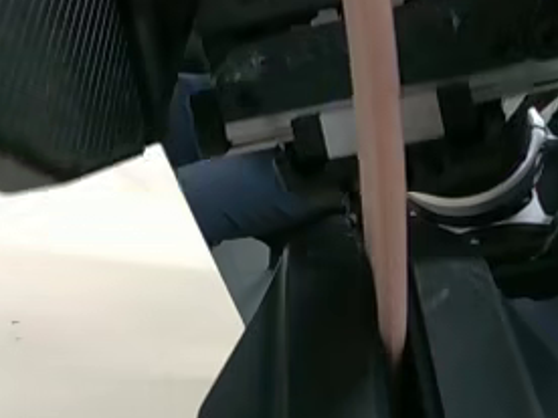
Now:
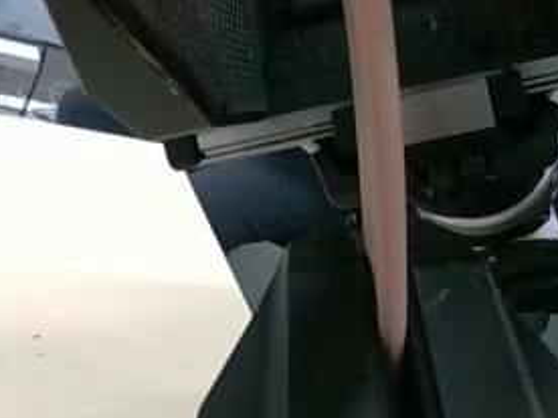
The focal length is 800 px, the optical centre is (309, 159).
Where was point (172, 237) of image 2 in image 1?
[155, 226]
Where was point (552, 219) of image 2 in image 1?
[534, 202]
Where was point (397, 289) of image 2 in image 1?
on the gripper
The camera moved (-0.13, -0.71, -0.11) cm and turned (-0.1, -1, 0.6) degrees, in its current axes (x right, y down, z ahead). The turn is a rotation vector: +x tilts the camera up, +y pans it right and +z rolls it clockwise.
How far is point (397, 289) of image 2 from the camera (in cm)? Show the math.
Same point in image 1: it moves with the camera, so can't triangulate
Estimated depth ≈ 6.9 cm
